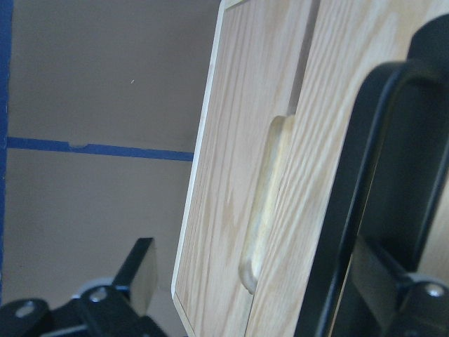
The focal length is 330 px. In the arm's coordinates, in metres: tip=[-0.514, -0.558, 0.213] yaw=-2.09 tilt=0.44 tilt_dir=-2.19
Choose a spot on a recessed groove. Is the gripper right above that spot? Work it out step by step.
Recessed groove: at (270, 197)
Going straight down, the gripper lands at: (158, 160)
Error right in the image ≈ 0.042 m
Error up in the image ≈ 0.001 m
Image right, in the arm's axes = (cos(yaw), sin(yaw)) = (cos(-2.09), sin(-2.09)) = (-0.496, -0.868)
Image up, in the arm's axes = (-sin(yaw), cos(yaw)) = (0.868, -0.496)
Move = error right × image right + error up × image up = 0.042 × (-0.496, -0.868) + 0.001 × (0.868, -0.496) = (-0.020, -0.037) m
Target = tip + move = (-0.514, -0.558) + (-0.020, -0.037) = (-0.534, -0.595) m
Distance to move = √((-0.020)² + (-0.037)²) = 0.042 m
Lined up (within 0.02 m)? 0.042 ≥ 0.02, so no
